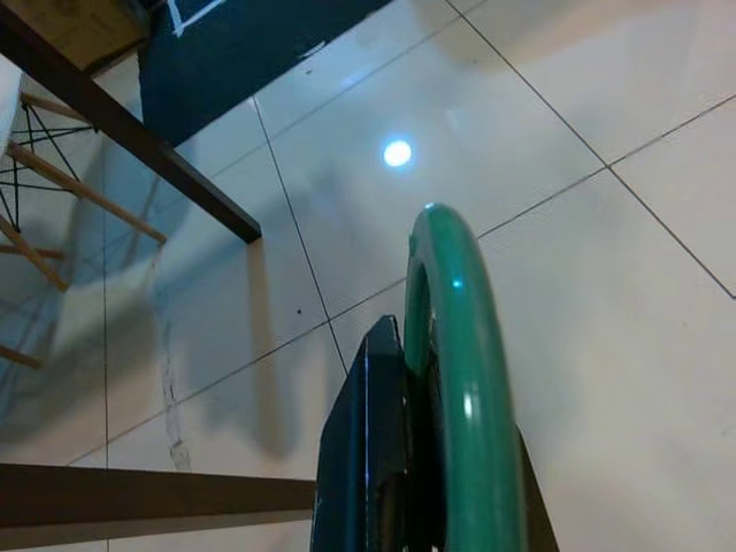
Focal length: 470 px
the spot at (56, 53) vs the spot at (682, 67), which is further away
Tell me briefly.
The spot at (682, 67), by depth.

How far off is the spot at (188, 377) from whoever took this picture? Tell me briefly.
I'd say 976 millimeters.

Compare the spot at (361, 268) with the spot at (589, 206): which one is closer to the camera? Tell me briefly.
Going with the spot at (589, 206).

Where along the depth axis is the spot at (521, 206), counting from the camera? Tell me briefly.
The camera is 829 millimeters from the spot at (521, 206).

